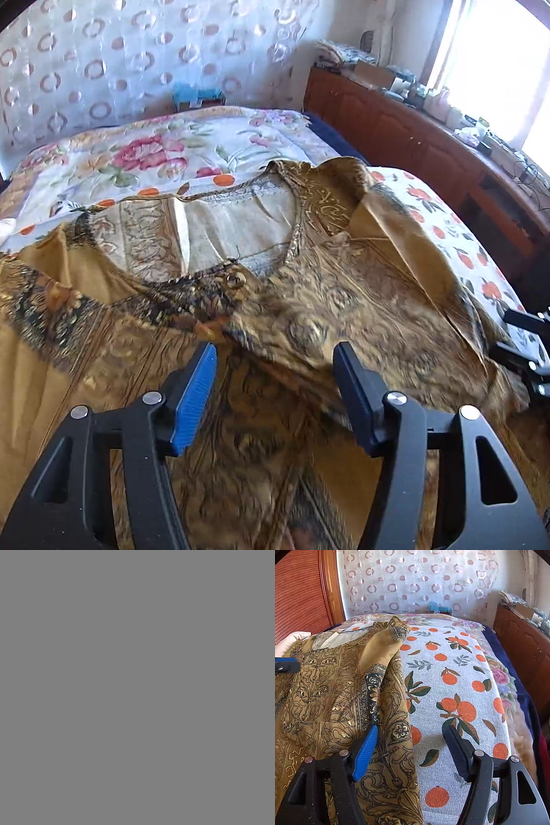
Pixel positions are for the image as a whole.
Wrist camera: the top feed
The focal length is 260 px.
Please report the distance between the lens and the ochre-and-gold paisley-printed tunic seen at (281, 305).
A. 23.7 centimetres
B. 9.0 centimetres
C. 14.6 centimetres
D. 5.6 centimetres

C

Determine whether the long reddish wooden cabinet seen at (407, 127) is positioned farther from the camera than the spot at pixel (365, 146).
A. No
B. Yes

A

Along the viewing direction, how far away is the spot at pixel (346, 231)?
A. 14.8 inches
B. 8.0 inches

B

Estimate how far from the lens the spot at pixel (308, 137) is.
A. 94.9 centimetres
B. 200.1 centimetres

A

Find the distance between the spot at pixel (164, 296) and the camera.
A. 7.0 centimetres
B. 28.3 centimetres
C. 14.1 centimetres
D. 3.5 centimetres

C

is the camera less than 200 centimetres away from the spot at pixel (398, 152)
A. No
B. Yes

B

